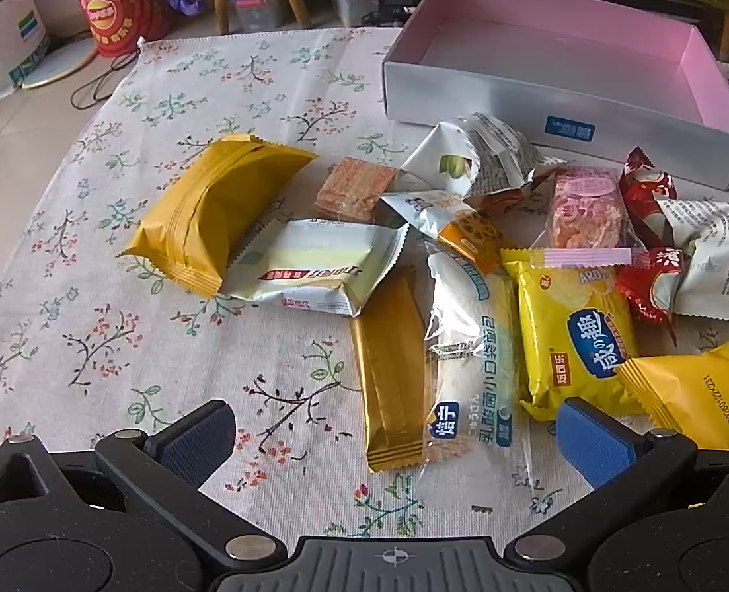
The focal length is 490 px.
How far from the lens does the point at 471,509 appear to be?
0.182 meters

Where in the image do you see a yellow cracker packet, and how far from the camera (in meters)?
(578, 332), 0.196 meters

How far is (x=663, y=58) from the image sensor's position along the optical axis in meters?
0.362

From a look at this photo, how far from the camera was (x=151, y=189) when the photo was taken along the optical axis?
312 millimetres

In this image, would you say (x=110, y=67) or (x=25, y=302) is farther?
(x=110, y=67)

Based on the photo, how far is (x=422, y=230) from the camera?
24.0cm

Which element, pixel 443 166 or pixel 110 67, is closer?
pixel 443 166

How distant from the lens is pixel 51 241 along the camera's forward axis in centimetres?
29.5

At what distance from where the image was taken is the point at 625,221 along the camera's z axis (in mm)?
201

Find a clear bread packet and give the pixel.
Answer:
(472, 351)

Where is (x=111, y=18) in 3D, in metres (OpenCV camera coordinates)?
(-0.688, -0.727, 1.034)

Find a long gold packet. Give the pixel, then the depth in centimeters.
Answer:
(390,378), 20.9 centimeters

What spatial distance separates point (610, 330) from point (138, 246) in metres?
0.238

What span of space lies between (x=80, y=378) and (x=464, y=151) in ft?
0.801

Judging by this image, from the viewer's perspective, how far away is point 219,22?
41.87 inches

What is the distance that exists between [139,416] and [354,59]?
32.1 centimetres

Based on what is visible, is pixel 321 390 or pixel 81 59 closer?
pixel 321 390

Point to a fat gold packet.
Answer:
[211, 213]

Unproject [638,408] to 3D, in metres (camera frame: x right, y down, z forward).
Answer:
(0.114, 0.048, 0.180)

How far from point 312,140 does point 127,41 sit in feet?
3.748

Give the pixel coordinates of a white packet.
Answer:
(324, 265)

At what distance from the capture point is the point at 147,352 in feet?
0.785
